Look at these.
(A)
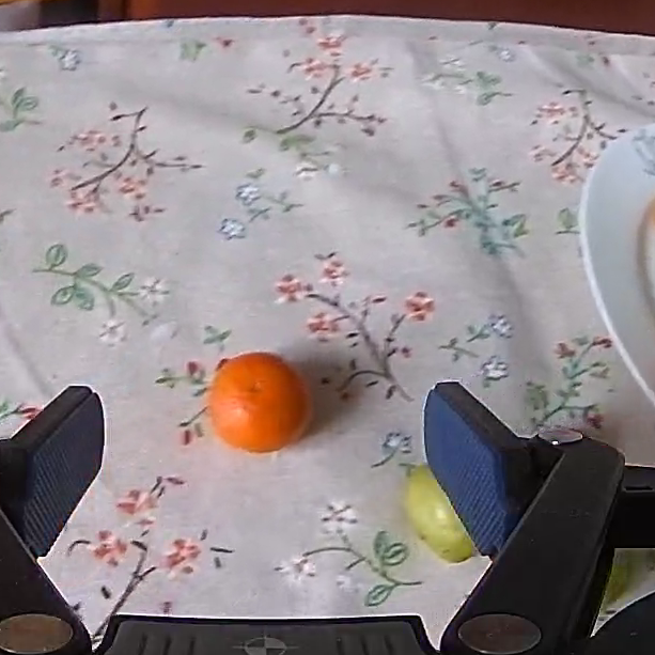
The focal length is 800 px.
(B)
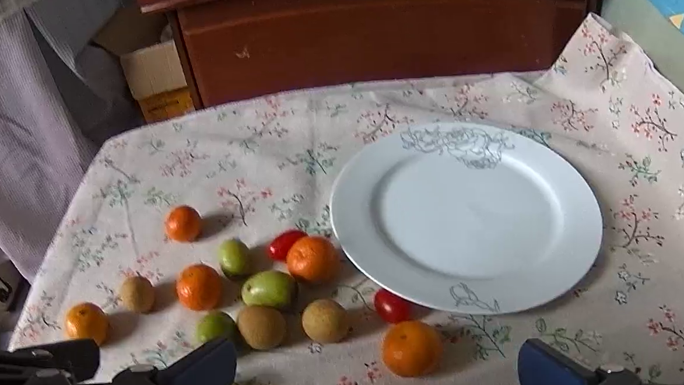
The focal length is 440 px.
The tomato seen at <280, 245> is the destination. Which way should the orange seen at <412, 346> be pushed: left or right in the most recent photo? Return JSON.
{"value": "left"}
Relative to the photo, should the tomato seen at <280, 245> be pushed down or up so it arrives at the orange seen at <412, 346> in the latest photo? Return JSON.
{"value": "down"}
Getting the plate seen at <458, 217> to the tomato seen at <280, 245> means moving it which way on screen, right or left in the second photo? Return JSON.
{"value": "left"}
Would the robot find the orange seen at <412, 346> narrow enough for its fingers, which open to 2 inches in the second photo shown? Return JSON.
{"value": true}
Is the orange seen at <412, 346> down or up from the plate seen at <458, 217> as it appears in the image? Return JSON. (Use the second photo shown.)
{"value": "down"}
